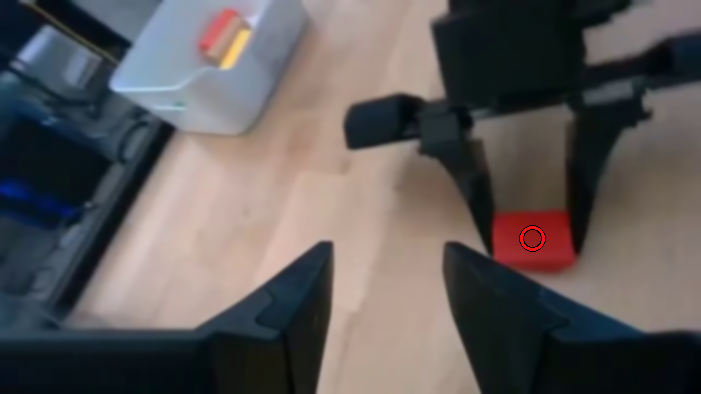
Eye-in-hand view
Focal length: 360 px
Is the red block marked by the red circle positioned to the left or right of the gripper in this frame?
right
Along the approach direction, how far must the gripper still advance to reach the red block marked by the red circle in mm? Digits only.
76
